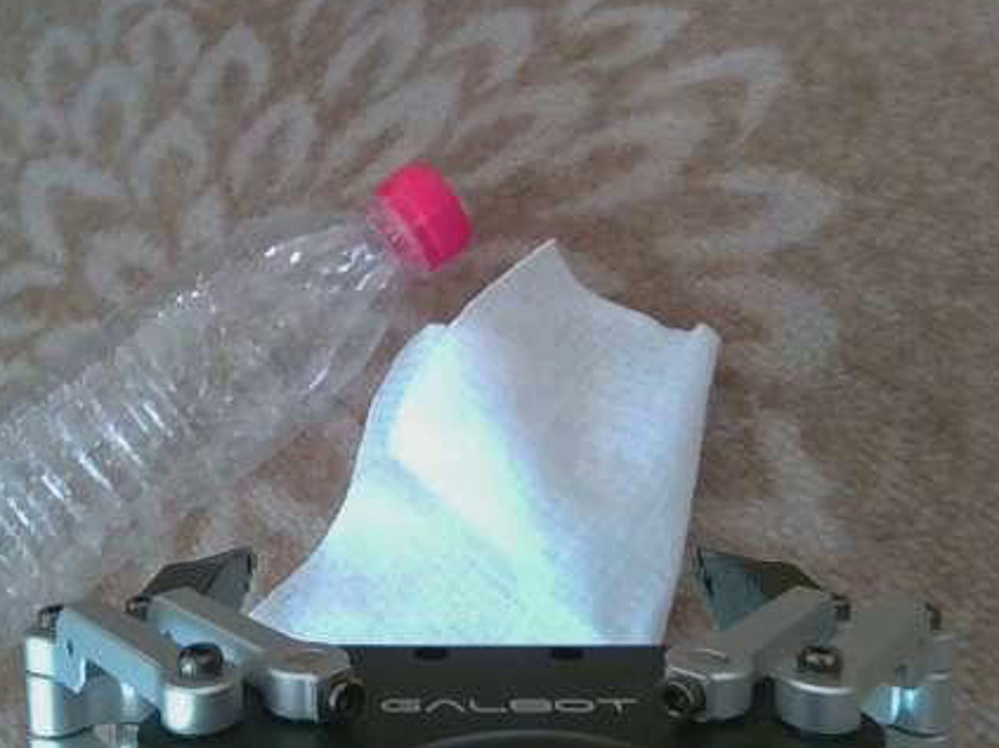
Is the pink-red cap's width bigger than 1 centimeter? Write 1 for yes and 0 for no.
1
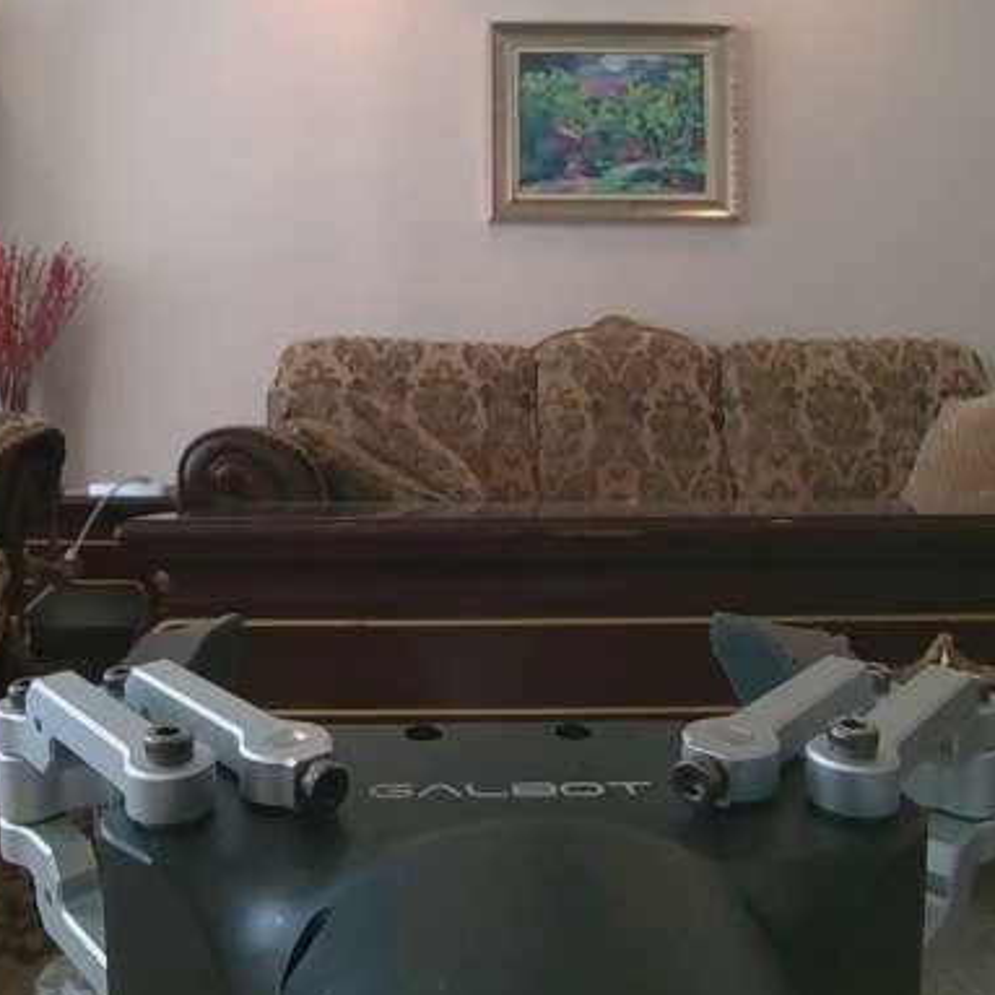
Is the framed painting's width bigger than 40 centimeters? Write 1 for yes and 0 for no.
1
